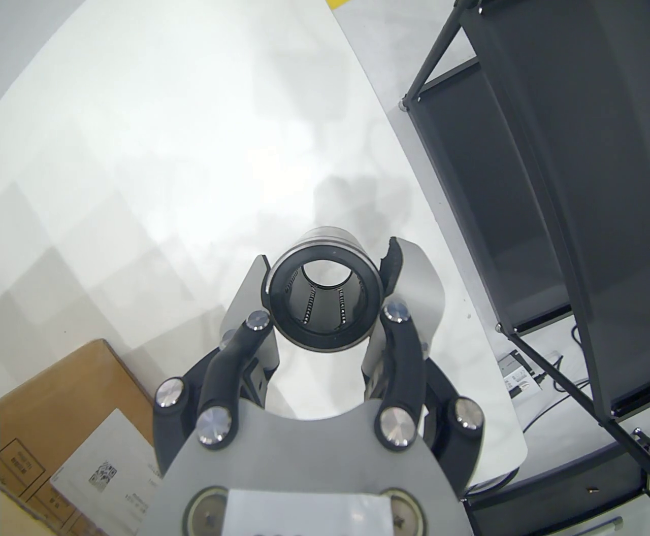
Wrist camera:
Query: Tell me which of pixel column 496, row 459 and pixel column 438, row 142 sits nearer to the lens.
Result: pixel column 496, row 459
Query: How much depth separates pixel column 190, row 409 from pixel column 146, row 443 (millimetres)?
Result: 150
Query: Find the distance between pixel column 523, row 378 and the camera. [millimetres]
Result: 779
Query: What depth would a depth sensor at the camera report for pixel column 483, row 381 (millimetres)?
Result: 215
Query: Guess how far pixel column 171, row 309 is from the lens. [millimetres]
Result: 220
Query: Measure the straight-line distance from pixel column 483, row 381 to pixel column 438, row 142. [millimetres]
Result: 667
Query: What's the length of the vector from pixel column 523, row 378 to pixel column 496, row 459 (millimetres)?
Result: 764
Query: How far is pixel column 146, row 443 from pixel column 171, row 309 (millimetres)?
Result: 138
